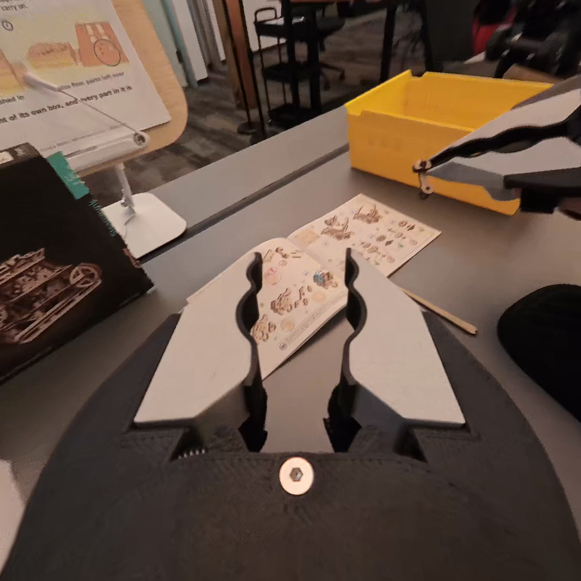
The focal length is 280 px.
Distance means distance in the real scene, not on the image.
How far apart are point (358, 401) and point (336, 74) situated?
4.193 metres

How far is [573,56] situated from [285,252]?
1078 mm

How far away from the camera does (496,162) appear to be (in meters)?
0.199

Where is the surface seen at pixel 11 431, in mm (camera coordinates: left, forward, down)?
(239, 265, 120)

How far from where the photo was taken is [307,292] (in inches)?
12.12

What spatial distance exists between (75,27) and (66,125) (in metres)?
0.090

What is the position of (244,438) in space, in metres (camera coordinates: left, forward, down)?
(0.036, 0.238, 0.118)

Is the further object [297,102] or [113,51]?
[297,102]

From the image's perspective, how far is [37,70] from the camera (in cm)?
26.2

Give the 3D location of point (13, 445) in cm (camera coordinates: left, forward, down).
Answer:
(22.9, 25.7, 12.8)

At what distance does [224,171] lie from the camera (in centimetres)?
53.4

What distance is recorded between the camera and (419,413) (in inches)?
2.51

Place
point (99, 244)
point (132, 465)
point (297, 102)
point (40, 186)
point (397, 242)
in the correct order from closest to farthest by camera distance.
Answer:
1. point (132, 465)
2. point (40, 186)
3. point (99, 244)
4. point (397, 242)
5. point (297, 102)

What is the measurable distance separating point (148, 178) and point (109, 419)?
239.8cm

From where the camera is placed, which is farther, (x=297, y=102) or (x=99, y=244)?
(x=297, y=102)

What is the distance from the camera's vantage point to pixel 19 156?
21.8cm

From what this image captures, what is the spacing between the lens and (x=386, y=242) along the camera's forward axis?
36.4 centimetres

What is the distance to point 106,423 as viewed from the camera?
2.61 inches

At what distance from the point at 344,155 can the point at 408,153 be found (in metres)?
0.153

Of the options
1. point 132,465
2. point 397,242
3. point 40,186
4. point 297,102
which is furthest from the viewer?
point 297,102

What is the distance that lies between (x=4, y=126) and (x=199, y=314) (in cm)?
31.8

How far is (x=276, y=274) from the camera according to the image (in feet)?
1.083
